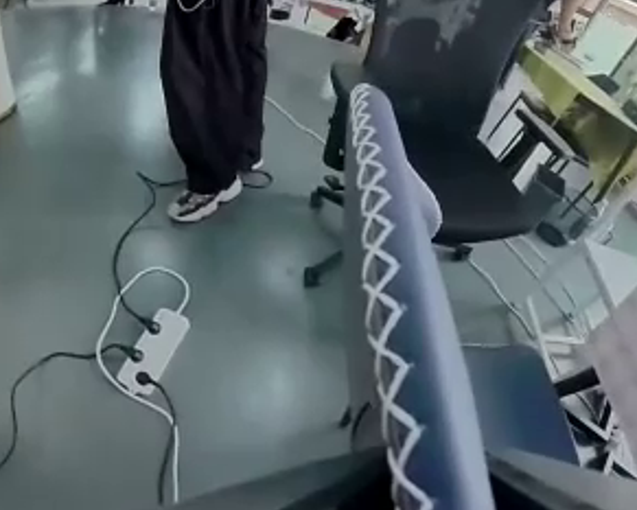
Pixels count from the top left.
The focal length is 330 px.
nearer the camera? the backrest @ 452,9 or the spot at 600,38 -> the backrest @ 452,9
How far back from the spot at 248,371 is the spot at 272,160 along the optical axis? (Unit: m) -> 0.61m
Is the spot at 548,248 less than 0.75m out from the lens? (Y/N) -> N
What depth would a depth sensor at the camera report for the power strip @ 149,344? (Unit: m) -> 0.89m
